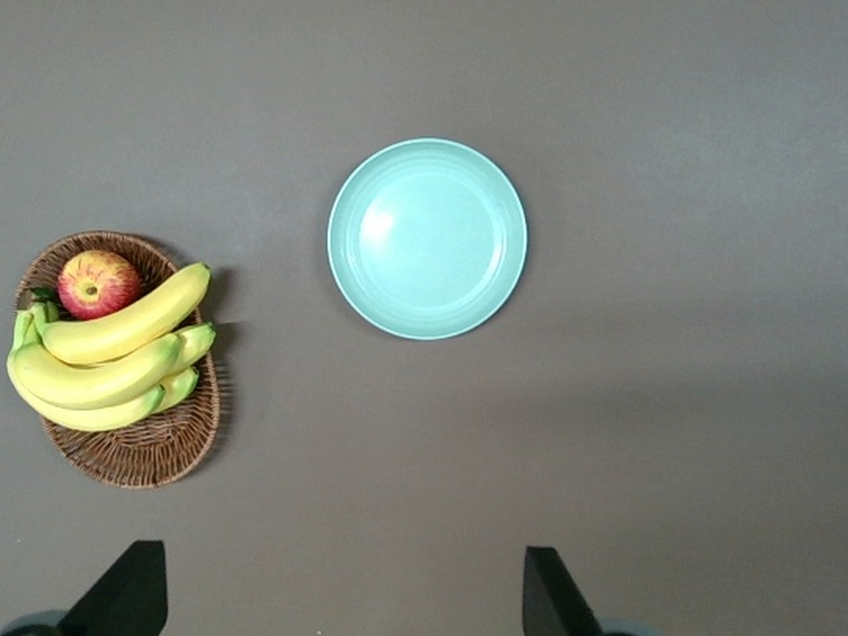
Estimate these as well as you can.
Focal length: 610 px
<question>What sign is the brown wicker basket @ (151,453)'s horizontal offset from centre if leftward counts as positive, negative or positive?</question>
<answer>positive</answer>
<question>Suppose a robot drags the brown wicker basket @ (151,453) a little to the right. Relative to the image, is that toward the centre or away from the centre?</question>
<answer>toward the centre</answer>
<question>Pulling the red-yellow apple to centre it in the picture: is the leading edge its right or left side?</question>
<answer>right</answer>
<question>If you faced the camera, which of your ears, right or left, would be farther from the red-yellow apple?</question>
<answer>left</answer>
